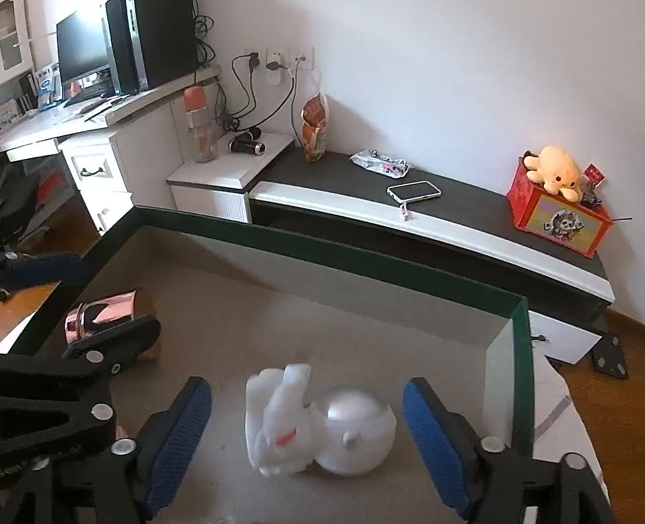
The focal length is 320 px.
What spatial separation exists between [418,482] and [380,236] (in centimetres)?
74.9

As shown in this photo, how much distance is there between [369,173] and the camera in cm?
99.4

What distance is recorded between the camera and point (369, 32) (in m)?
0.789

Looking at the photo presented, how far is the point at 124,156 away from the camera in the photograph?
0.733 meters

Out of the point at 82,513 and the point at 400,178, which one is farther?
the point at 400,178

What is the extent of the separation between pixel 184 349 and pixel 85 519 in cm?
13.0

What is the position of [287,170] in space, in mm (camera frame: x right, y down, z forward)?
(-108, -293, 993)

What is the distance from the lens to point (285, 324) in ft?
0.664

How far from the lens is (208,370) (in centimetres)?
17.5

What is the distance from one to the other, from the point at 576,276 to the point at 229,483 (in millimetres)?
980

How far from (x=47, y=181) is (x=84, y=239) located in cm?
70.2

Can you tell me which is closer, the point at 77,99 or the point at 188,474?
the point at 188,474

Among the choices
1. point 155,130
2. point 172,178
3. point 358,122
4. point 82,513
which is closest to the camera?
point 82,513

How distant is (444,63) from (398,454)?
3.310ft

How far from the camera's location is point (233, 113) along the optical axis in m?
1.092

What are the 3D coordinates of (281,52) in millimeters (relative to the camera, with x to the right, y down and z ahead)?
(-122, -710, 907)

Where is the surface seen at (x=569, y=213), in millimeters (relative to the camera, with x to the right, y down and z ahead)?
(723, -167, 729)

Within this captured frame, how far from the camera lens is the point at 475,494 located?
0.165 ft

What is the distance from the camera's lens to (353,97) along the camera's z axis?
95.7 centimetres

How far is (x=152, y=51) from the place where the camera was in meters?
0.711

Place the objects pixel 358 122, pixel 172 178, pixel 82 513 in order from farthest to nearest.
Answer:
pixel 358 122
pixel 172 178
pixel 82 513

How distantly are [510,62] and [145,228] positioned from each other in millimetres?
1027

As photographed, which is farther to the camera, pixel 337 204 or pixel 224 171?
pixel 224 171
